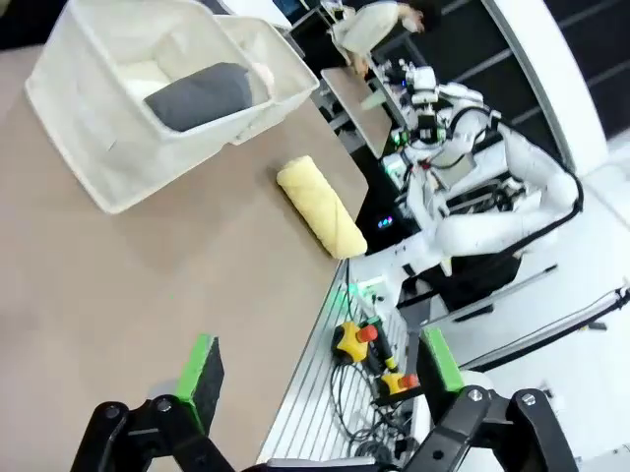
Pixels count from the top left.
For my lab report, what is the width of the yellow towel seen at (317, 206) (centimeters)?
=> 8.2 centimeters.
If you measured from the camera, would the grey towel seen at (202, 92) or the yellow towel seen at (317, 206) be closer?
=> The grey towel.
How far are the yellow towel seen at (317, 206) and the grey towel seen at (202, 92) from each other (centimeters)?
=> 35.1 centimeters.
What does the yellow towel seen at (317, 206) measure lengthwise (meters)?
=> 0.221 meters.
